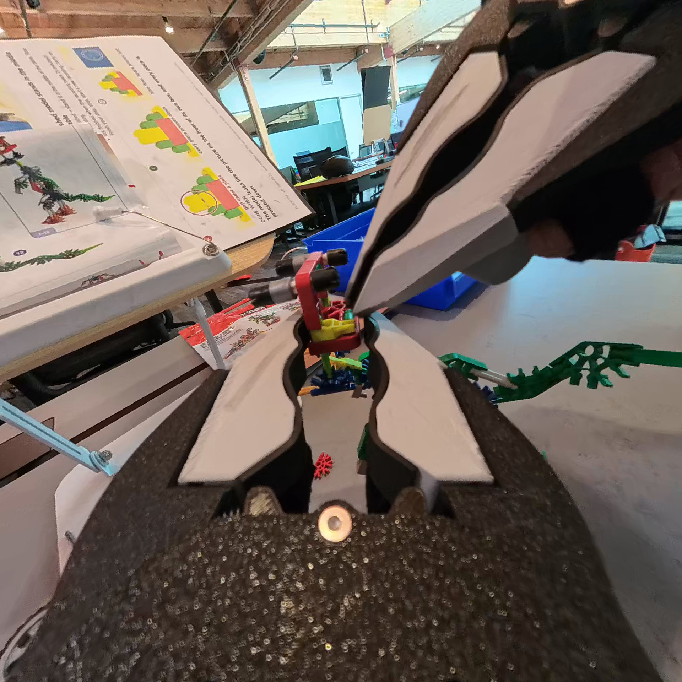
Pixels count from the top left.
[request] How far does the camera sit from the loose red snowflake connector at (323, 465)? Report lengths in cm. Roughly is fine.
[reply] 24
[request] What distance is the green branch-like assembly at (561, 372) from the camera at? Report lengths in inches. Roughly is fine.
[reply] 6
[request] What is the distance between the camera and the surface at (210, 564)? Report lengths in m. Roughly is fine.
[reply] 0.05
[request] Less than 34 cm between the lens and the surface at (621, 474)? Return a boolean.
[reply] True
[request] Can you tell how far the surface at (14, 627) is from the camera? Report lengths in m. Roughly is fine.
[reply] 0.20
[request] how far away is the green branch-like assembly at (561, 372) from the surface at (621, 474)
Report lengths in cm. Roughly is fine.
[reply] 10
